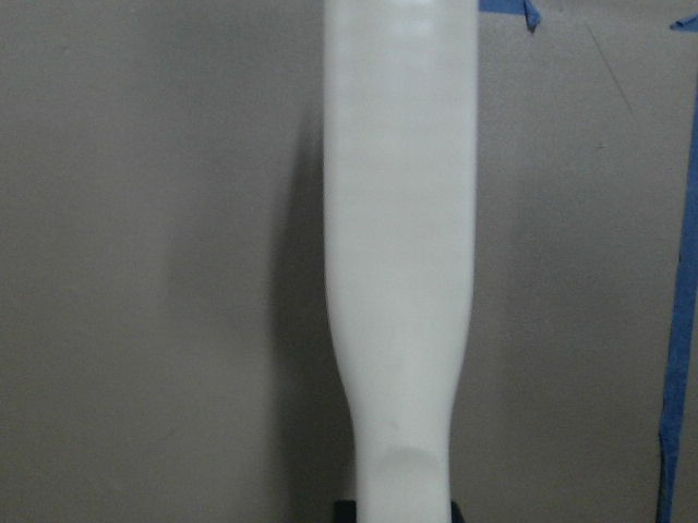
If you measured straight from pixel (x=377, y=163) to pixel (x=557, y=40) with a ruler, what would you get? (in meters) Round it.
0.17
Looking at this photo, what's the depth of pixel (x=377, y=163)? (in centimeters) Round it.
13
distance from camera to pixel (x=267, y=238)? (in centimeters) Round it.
25
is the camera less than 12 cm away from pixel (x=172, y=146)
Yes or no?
No
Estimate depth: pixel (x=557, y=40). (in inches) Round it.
9
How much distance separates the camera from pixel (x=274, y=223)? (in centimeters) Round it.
25
